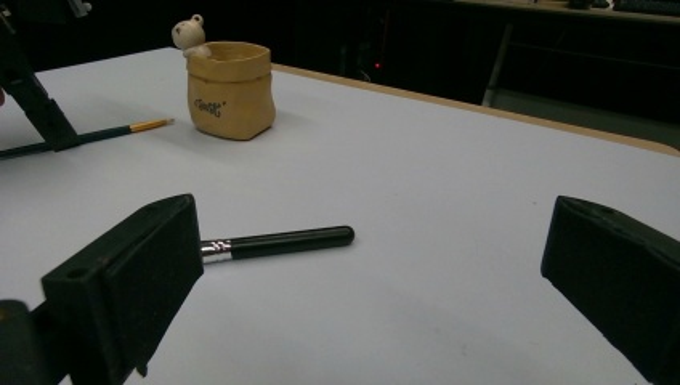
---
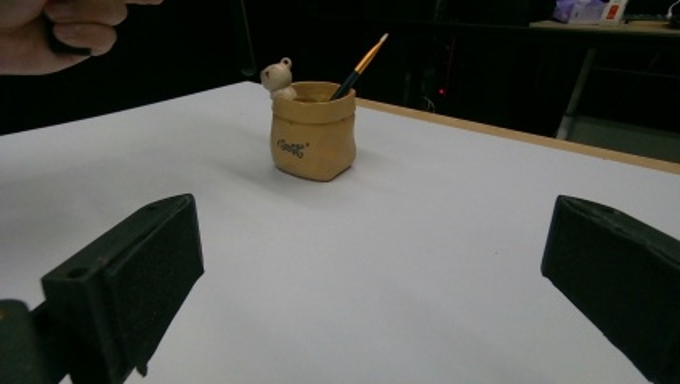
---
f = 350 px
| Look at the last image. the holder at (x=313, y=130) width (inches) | 3.0 |
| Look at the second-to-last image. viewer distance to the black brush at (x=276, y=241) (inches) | 8.1 |
